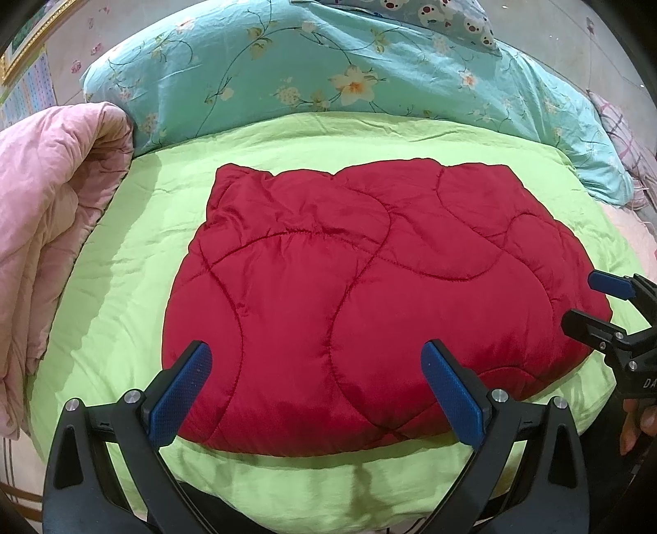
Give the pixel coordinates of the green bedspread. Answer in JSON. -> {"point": [123, 262]}
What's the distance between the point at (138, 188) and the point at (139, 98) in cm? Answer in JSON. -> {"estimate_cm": 23.2}
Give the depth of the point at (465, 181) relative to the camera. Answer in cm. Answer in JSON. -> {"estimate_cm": 27.1}
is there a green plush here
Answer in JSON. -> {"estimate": false}
